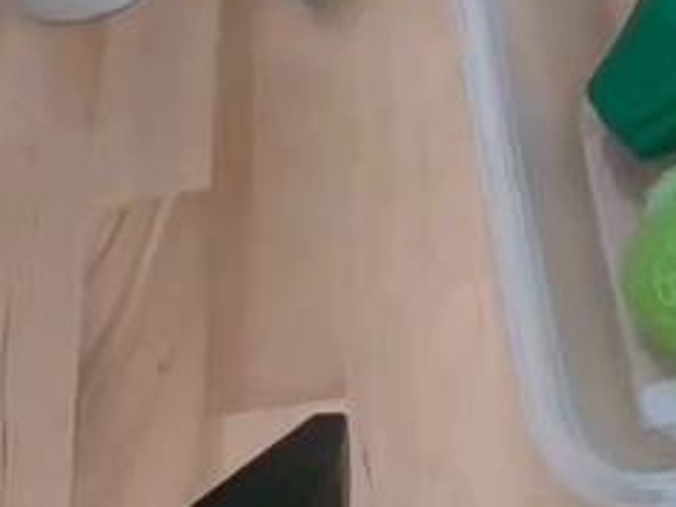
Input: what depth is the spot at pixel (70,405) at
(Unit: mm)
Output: ~313mm
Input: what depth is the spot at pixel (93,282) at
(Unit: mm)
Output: ~328mm
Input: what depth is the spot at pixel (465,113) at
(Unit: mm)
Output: ~302mm
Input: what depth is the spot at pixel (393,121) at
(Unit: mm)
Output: ~311mm
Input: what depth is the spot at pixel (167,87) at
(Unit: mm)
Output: ~349mm
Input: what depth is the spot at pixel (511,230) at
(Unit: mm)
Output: ~207mm
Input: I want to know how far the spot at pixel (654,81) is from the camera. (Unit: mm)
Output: ~240mm
